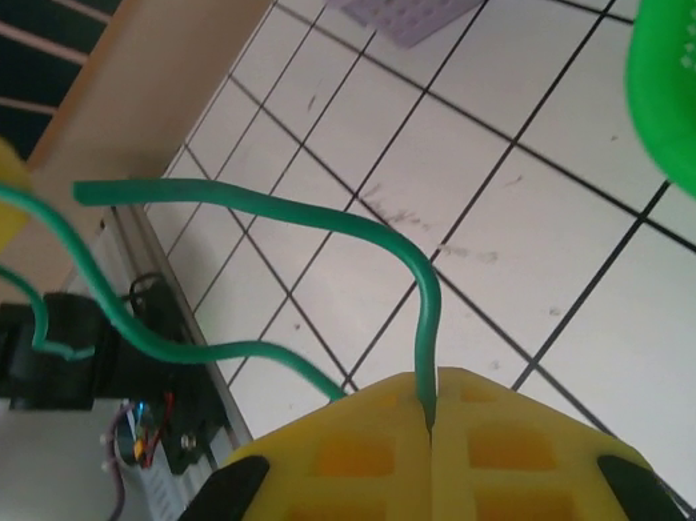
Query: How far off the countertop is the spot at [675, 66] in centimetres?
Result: 9.1 cm.
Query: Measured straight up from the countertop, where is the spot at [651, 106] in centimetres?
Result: 9.7 cm.
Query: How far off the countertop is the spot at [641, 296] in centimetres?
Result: 0.0 cm.
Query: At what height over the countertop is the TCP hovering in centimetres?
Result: 20.3 cm.
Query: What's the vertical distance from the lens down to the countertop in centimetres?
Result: 28.5 cm.
